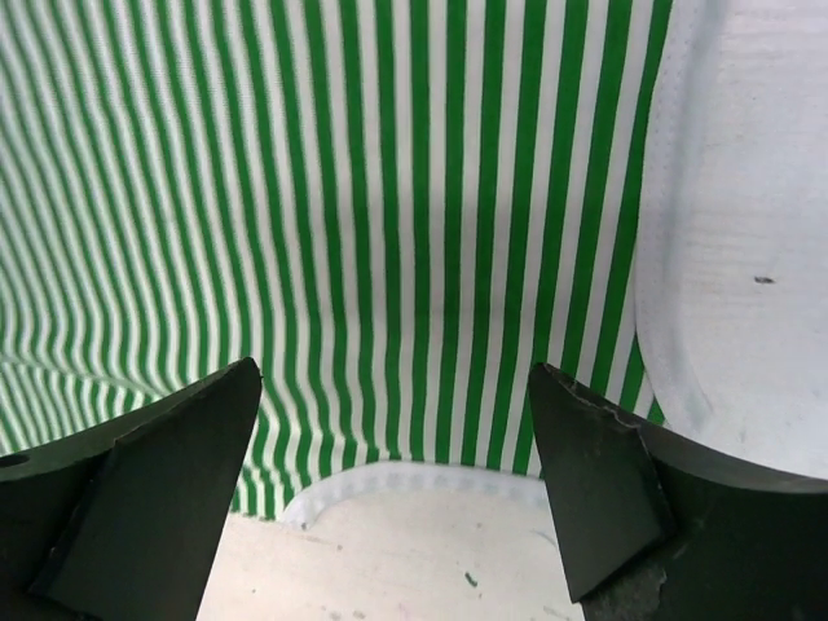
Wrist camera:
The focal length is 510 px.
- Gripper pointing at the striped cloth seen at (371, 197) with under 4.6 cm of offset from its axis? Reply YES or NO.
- YES
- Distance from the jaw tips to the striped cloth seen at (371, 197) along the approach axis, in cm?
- 4.5 cm
